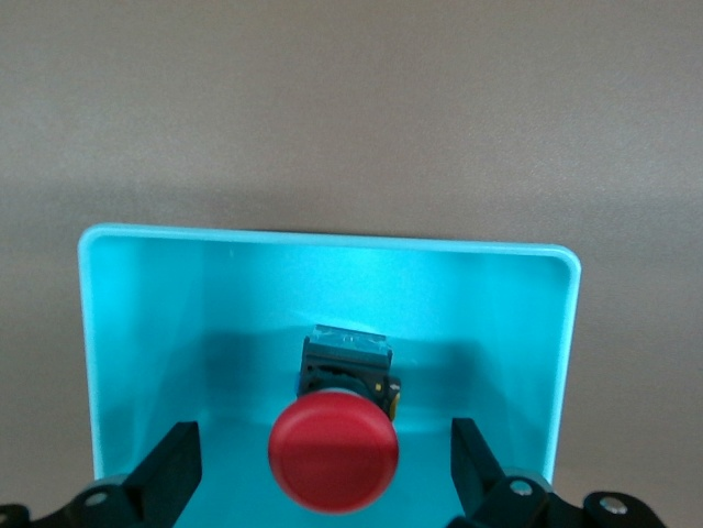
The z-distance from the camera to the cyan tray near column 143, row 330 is 151mm.
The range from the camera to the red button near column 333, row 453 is 125mm.
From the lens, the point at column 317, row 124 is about 184mm away.
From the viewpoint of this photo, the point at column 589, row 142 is 183mm away.
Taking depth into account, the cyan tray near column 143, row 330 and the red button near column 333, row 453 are 81mm apart.
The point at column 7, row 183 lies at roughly 191mm from the camera.
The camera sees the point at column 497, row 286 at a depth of 184mm.
